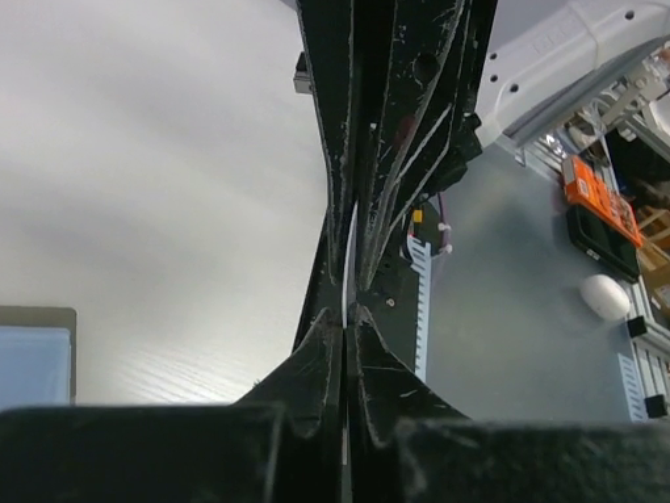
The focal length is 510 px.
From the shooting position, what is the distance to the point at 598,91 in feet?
2.498

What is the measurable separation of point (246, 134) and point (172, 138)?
0.263 feet

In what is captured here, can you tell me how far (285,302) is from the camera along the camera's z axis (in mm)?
447

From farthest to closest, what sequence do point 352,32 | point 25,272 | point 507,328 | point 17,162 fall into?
point 507,328
point 17,162
point 25,272
point 352,32

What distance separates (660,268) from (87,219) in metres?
3.392

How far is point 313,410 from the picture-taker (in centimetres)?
7.6

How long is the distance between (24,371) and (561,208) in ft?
2.589

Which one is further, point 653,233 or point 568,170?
point 653,233

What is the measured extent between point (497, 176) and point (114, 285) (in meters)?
0.582

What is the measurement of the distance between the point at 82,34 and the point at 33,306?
0.867 feet

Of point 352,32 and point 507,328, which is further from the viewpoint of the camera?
point 507,328

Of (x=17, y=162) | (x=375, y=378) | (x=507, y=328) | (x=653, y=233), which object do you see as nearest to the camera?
(x=375, y=378)

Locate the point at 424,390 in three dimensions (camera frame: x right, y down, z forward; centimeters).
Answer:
(1.5, 2.3, 8.4)

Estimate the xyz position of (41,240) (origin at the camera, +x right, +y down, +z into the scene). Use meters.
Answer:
(-0.203, -0.007, 0.356)

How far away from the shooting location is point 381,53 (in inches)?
6.56

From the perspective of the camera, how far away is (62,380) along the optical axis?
310 millimetres

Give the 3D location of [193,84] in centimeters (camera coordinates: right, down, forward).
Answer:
(-13.9, -16.5, 50.8)

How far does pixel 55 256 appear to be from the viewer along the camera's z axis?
35.7 centimetres

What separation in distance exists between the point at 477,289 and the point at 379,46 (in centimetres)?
48.2

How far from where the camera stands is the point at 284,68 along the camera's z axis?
602mm

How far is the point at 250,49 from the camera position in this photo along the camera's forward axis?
584 mm

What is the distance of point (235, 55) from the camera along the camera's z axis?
1.856 feet
